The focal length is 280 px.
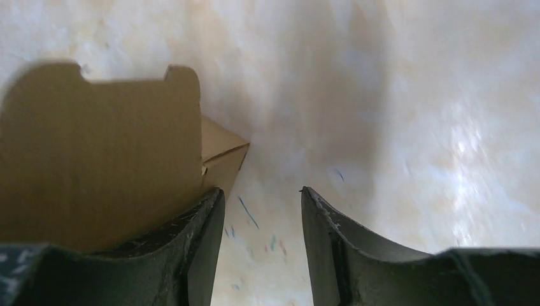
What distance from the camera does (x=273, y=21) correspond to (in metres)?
0.15

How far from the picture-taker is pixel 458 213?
13.5 centimetres

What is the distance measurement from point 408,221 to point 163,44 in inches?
7.19

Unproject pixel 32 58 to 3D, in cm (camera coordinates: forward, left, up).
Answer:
(23.6, 20.6, 8.4)

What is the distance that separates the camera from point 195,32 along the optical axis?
16.9 centimetres

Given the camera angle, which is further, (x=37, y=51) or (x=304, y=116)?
(x=37, y=51)

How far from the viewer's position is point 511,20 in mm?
112

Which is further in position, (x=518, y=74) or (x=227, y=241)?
(x=227, y=241)

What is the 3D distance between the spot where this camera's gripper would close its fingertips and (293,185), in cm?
2.5

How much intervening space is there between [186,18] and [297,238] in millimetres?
153

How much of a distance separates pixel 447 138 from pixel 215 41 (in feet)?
0.45

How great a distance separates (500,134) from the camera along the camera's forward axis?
12.1 cm

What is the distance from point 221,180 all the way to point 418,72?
0.12 metres

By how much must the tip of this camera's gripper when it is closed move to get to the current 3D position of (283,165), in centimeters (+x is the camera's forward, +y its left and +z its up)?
(1.7, -1.2, 1.4)

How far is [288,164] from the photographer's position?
164 millimetres

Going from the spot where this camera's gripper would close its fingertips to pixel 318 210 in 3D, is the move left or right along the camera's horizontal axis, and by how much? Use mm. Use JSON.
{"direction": "right", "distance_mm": 23}

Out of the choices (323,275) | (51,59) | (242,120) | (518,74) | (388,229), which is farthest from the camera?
(51,59)

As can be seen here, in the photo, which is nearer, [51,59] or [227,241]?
[227,241]

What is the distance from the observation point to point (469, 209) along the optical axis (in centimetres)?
13.2

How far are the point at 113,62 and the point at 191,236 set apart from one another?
6.83 inches

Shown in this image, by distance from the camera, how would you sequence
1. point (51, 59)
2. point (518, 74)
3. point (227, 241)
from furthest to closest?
point (51, 59)
point (227, 241)
point (518, 74)

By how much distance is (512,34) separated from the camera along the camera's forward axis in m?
0.11

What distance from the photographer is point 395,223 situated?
14.8 centimetres

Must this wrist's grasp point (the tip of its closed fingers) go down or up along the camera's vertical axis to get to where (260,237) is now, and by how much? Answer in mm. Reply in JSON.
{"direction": "down", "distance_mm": 35}

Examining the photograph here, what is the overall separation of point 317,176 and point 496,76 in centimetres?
9.4

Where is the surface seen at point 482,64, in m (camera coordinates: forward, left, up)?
(0.118, -0.092, 0.039)

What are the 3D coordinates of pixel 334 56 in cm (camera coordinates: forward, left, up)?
(14.1, -3.3, 5.1)
